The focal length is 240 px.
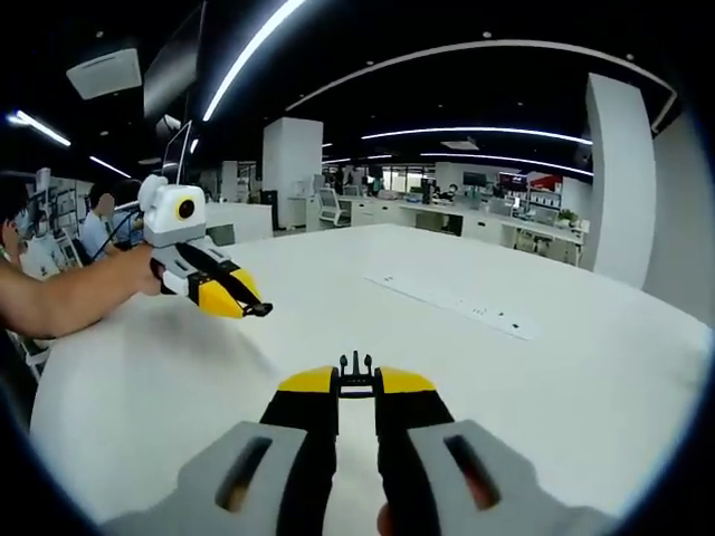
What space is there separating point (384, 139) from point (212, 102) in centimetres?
384.5

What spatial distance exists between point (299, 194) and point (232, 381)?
4.823 metres

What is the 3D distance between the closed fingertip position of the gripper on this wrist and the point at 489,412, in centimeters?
11.8

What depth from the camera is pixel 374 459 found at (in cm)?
11.5

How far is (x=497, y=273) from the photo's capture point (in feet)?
1.518

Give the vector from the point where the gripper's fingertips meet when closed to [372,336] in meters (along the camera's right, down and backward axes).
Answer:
(0.006, 0.023, -0.127)

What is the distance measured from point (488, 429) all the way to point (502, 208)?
4.423 meters

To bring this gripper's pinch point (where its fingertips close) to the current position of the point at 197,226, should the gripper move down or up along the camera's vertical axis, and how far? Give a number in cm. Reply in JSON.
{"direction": "up", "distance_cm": 10.1}

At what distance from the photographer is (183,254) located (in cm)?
19.9

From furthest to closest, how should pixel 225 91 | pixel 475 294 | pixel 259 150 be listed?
pixel 259 150
pixel 225 91
pixel 475 294

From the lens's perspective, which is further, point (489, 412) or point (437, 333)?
point (437, 333)

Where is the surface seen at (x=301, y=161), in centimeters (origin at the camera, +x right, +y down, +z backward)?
(-116.3, -220.4, -445.9)

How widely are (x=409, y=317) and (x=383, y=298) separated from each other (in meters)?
0.061

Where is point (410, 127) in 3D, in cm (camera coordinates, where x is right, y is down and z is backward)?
(116.9, -302.5, -436.9)

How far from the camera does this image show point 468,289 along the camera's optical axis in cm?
37.6

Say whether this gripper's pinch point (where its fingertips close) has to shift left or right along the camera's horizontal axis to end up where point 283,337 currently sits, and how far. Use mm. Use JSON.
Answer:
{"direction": "left", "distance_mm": 94}

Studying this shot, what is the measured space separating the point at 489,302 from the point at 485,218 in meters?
2.011

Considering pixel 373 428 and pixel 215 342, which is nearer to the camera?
pixel 373 428

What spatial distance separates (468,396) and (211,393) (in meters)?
0.223

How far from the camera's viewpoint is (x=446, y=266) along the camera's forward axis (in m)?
0.501

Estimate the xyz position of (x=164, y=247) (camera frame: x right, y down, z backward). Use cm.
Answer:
(-19.9, -2.0, -18.3)

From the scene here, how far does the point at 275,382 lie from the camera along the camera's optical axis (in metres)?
0.181

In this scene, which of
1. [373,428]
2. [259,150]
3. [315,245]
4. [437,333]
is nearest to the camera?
[373,428]

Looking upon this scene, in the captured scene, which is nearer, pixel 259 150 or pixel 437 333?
pixel 437 333

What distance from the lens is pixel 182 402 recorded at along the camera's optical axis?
0.135 meters

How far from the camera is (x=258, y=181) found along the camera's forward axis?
16.677ft

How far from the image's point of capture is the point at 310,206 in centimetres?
396.6
